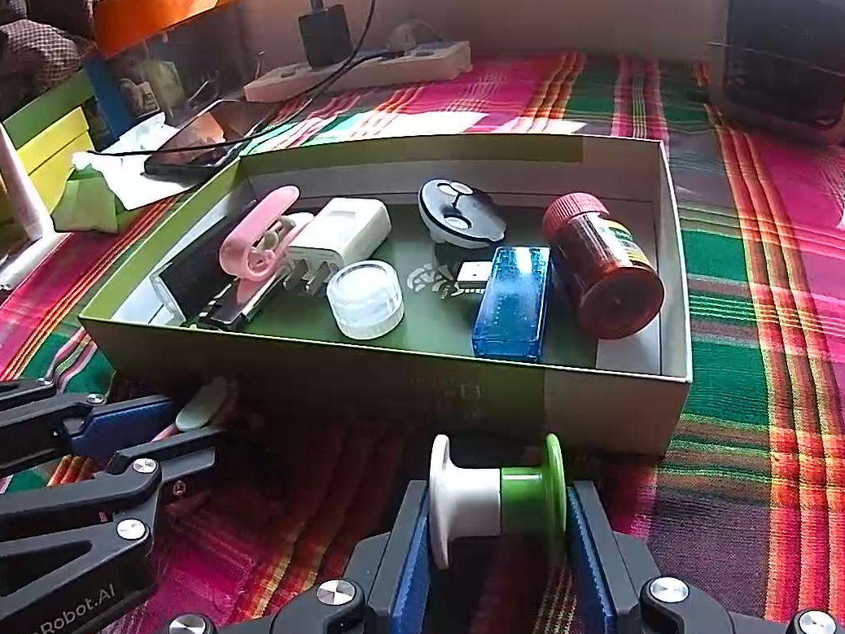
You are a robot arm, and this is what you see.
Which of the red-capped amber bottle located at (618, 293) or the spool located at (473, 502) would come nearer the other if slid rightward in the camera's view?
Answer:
the spool
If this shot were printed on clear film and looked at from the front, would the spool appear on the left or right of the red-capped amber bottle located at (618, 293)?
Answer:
left
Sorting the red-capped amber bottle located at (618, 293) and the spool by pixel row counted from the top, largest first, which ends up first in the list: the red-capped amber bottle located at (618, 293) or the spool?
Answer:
the spool
